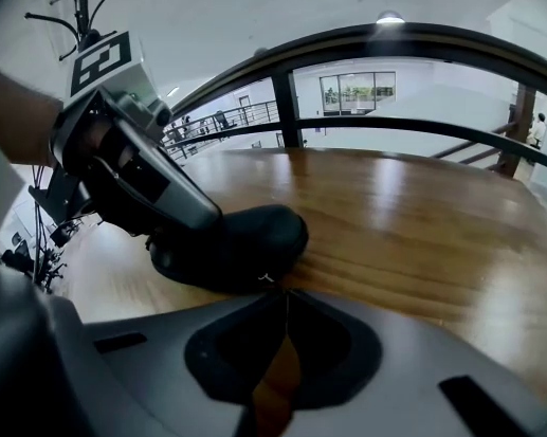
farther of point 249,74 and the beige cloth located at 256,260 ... not in the image
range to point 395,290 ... 98 millimetres
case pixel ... 235,247
